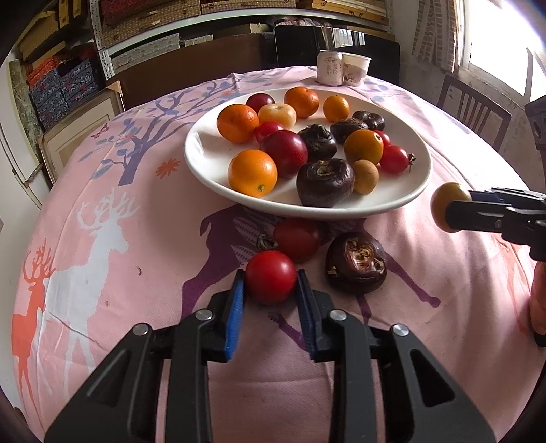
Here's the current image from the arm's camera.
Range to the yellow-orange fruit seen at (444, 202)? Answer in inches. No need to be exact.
approx. 4 inches
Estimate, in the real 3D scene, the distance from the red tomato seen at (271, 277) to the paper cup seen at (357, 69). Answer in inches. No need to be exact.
approx. 20 inches
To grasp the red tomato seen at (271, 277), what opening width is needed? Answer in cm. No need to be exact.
approx. 3 centimetres
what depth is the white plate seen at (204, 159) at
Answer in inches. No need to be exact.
approx. 7 inches
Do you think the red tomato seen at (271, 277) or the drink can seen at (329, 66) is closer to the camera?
the red tomato
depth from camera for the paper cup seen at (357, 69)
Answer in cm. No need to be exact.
approx. 37 centimetres
